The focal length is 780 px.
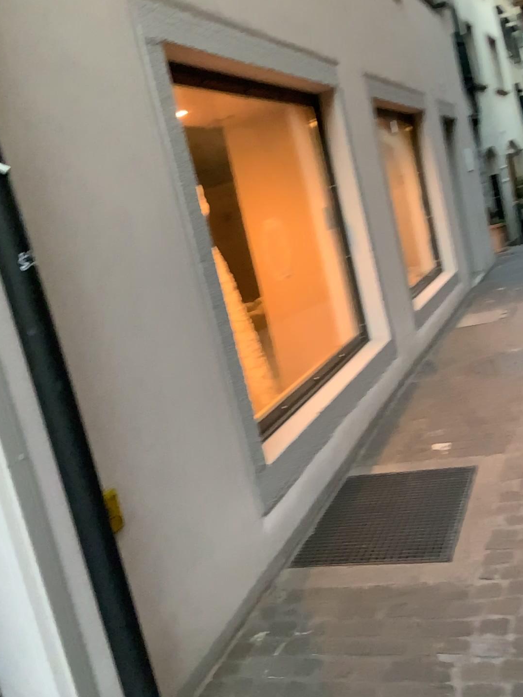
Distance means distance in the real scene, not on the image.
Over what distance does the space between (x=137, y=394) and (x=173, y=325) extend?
0.34 metres

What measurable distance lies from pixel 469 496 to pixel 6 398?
7.06ft

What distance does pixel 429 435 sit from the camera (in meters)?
4.20

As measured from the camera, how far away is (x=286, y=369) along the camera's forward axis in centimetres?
375

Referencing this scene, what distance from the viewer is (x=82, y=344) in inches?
84.2

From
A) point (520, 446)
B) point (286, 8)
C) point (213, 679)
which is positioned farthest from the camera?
point (286, 8)

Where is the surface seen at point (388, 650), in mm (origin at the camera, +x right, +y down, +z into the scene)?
(384, 907, 2364)

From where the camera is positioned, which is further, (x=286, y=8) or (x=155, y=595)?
(x=286, y=8)

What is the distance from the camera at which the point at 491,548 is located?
282 cm

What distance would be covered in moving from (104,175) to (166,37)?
0.84 m

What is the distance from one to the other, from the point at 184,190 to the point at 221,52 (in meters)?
0.94

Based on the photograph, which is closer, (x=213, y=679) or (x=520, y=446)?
(x=213, y=679)

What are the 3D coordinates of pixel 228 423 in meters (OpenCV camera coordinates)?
(-0.12, 0.27, 2.83)

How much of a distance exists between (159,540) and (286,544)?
96cm

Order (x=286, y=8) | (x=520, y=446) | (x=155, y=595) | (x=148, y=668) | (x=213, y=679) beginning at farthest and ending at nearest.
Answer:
(x=286, y=8) > (x=520, y=446) > (x=213, y=679) > (x=155, y=595) > (x=148, y=668)

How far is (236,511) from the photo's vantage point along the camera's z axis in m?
2.79

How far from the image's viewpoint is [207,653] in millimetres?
2478

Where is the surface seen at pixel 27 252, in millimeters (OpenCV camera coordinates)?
(-558, -229, 1869)

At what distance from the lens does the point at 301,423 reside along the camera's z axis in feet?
11.8

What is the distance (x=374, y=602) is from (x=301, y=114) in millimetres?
2875

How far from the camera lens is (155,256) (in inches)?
99.2

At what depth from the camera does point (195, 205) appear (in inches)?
112
